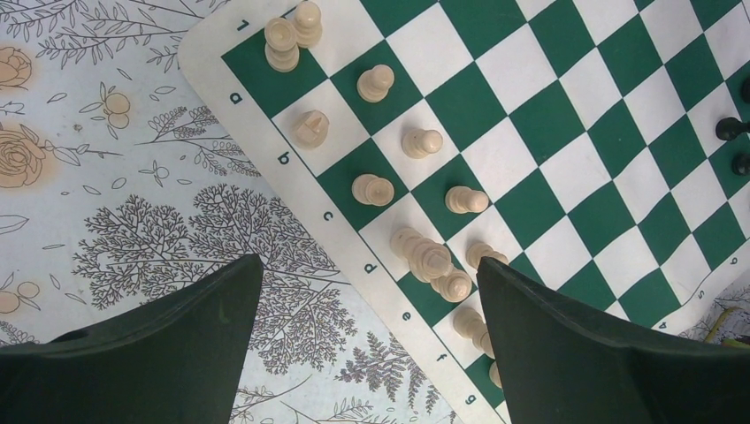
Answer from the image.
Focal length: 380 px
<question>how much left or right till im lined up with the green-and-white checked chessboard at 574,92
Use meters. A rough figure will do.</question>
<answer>right 0.12</answer>
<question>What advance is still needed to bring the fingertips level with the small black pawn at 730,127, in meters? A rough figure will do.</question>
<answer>0.13</answer>
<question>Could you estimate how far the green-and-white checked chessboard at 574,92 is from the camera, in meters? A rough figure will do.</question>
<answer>0.23</answer>
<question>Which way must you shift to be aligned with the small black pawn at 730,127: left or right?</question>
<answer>right</answer>
